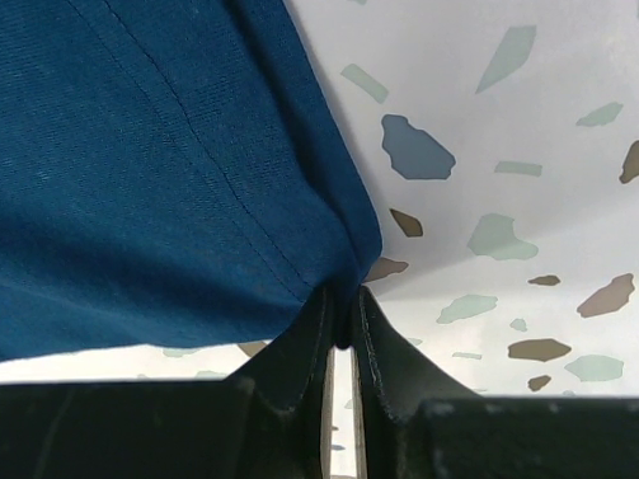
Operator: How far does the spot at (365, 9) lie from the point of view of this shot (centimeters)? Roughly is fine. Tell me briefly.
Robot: Around 9cm.
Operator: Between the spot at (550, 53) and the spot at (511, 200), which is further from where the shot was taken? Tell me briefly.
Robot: It would be the spot at (511, 200).
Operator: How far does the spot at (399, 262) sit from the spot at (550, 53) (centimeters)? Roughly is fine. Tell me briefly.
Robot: It's about 7cm.
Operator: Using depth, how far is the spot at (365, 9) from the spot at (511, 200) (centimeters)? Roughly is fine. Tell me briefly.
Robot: ~6cm
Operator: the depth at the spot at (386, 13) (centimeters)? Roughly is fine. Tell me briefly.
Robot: Somewhere near 9cm.
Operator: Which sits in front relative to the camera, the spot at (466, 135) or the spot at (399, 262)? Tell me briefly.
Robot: The spot at (466, 135), by the look of it.
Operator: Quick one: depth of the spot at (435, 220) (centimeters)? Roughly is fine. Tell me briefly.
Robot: 13cm or so.
